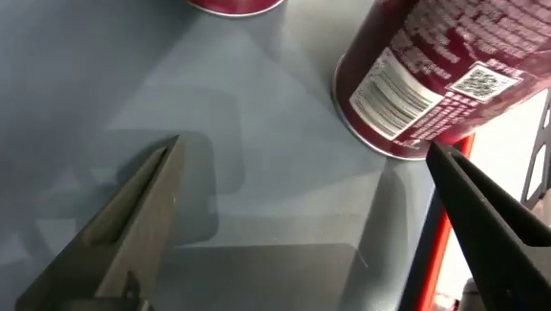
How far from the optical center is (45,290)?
2.55 inches

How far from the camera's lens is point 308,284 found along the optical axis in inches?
4.46

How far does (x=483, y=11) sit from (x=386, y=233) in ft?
0.27

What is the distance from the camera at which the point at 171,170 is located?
10.8 cm

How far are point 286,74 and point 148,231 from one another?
0.301 feet

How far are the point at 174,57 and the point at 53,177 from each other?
0.07 m

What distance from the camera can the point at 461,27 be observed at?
0.08 meters

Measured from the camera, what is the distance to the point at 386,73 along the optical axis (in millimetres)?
109

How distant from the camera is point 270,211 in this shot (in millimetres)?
122

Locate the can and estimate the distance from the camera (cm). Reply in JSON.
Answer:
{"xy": [410, 93], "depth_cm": 10.6}

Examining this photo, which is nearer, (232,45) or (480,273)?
(480,273)

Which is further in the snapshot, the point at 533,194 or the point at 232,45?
the point at 533,194

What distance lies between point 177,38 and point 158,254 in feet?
0.32

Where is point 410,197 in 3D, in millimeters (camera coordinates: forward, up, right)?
(130, -18, 57)

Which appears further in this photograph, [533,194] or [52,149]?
[533,194]

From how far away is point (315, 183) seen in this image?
12.8cm

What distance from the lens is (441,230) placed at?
0.13 m

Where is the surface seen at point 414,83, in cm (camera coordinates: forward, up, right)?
(10.2, 2.4, 4.6)
